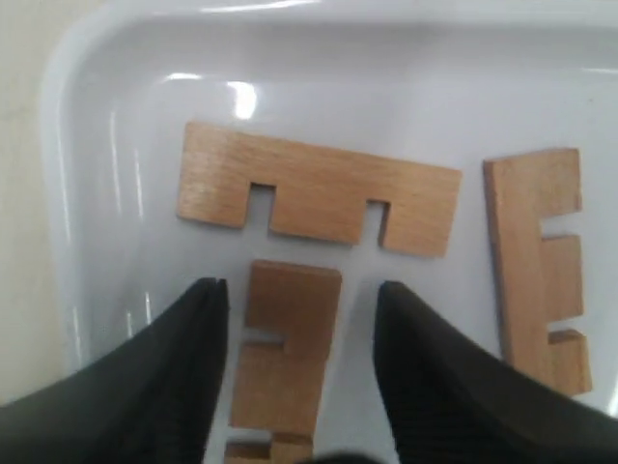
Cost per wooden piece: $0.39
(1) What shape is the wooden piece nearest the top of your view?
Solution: It is a flat, elongated bar with two rectangular notches along one long edge.
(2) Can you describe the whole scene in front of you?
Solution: A white tray with rounded corners and raised sides rests on a pale beige surface. Several brown wooden pieces with notches cut into them lie inside it. Your dark, blurry gripper fingers reach in from the bottom of the view, on either side of one of the pieces.
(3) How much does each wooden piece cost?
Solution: Each wooden piece costs $0.39.
(4) Which is the closer of the two, pixel (217, 355) or pixel (365, 418)?
Solution: pixel (217, 355)
(5) Along the viewing direction, how far away is pixel (243, 171)? Measure in millimeters. Just the number.
Solution: 125
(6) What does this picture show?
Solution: It shows notched wooden pieces in a white tray, seen past your two dark gripper fingers.
(7) Which one is less deep in the scene, the tray at (116, 145) or pixel (61, 385)?
Solution: pixel (61, 385)
(8) What's the distance from my viewpoint to pixel (175, 357)? Measure in millimeters. Just the number.
Solution: 84
